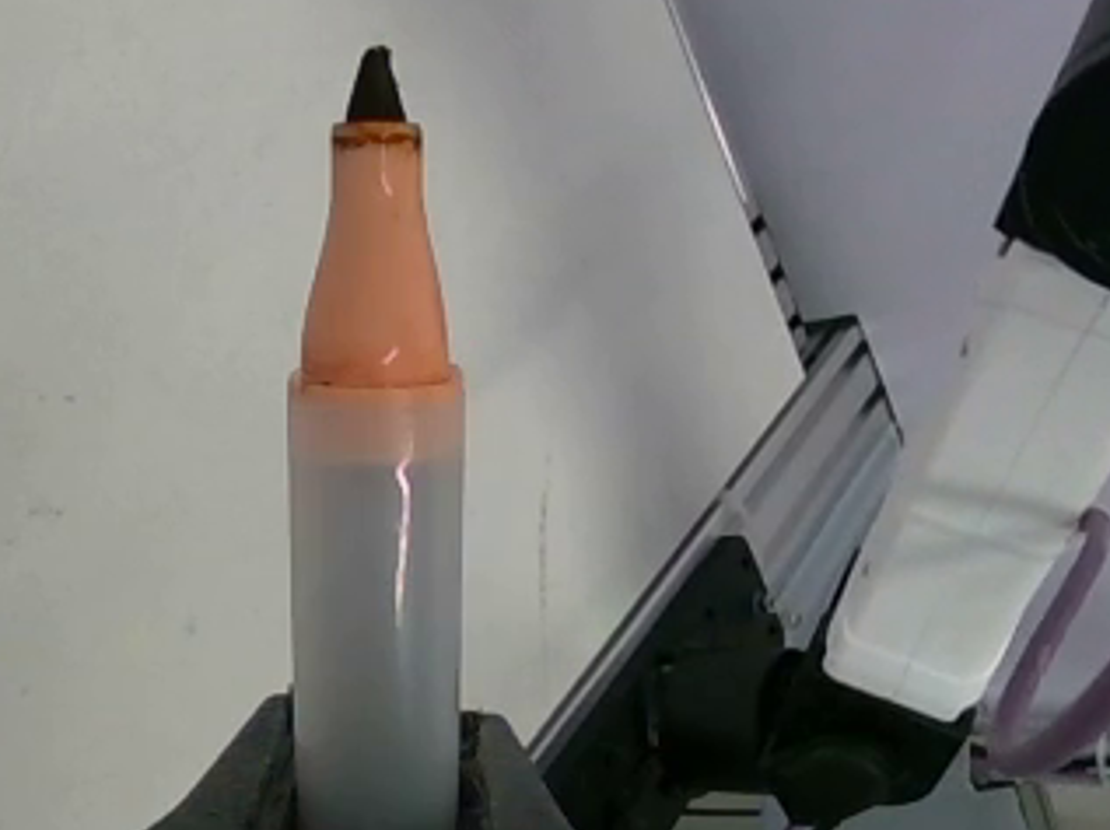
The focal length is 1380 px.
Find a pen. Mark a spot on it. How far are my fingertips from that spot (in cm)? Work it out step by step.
Where the fingertips would meet: at (395, 736), depth ≈ 14.9 cm
Pen: at (372, 386), depth ≈ 10.5 cm
Ahead = object depth - fingertip depth = 10.5 - 14.9 = -4.4 cm
Right of the fingertips ≈ 0.0 cm
Down from the fingertips ≈ -3.2 cm
Straight-line distance = sqrt(ahead^2 + right^2 + down^2) = sqrt((-4.4)^2 + 0.0^2 + (-3.2)^2) = 5.4 cm
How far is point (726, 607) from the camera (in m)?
0.646
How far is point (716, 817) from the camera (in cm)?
62.1
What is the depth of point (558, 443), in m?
0.576
